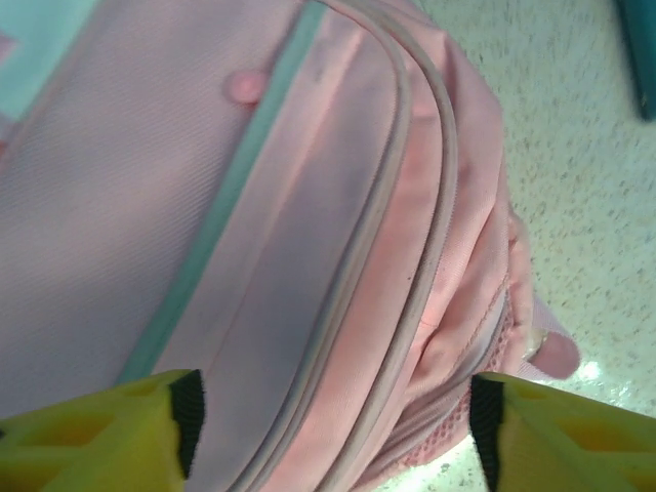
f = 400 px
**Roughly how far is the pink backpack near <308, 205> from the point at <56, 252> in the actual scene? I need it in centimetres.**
I get 10.1 centimetres.

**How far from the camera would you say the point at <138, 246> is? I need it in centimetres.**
It's 15.5 centimetres away.

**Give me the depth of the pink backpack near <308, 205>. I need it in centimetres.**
15.1 centimetres from the camera.

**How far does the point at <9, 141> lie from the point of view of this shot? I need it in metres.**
It's 0.167 metres away.

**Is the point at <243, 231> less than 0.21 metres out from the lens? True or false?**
True.

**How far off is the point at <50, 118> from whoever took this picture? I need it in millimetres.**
Maybe 168 millimetres.

